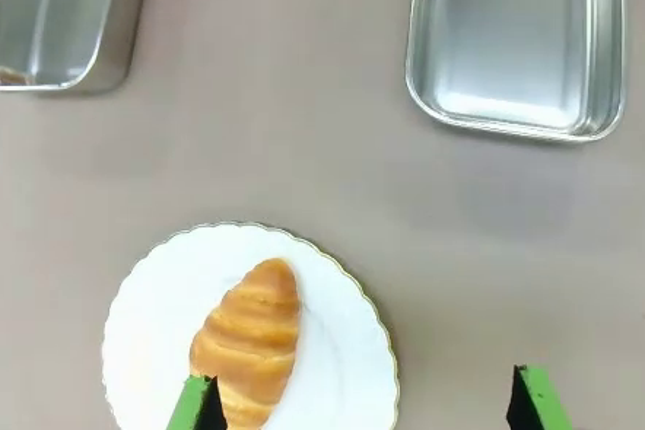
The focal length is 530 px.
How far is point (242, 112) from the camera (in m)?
0.357
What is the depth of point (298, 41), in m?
0.348
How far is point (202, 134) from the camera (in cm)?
36.3
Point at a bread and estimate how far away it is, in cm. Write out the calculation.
Position in the image: (245, 341)
Edge pixels: (203, 326), (286, 380)
Span in the image = sqrt((286 - 203)**2 + (380 - 326)**2) = 99 px
Actual span ~ 6.4 cm
Distance from the camera = focal length * actual span / span in the image = 530 * 6.4 / 99 = 34.3 cm
